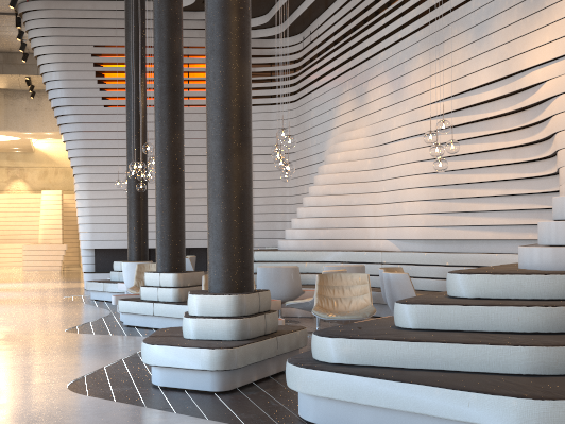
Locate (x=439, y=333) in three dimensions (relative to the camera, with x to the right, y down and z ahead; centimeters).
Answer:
(98, 76, 581)

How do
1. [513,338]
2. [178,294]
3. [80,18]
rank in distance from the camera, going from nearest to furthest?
[513,338] → [178,294] → [80,18]

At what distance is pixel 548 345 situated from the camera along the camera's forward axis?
16.9 ft

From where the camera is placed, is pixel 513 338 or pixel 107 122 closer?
pixel 513 338

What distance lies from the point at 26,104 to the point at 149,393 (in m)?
26.8

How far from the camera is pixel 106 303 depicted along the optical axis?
16.5 meters

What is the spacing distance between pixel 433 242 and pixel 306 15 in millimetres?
7058

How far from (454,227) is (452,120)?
1444mm

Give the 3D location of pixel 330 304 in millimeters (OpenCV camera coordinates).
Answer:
(508, 969, 9767)

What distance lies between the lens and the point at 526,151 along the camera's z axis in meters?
10.6

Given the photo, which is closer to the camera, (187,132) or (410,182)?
(410,182)

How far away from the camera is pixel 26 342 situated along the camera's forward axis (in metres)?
10.5

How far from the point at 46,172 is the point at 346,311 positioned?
32.3 m

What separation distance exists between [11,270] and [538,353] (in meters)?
29.8

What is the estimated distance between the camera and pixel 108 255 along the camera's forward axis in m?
20.9

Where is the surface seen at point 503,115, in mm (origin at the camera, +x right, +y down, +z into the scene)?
(2568, -1118, 10823)

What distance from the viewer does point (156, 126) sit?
469 inches

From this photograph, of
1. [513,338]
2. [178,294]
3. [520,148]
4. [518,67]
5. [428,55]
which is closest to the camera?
[513,338]

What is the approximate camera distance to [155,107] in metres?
12.0

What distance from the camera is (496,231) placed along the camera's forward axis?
11.6 meters

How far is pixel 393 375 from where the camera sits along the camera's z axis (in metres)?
5.30

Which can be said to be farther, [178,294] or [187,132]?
[187,132]

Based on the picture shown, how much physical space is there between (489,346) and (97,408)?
9.05ft
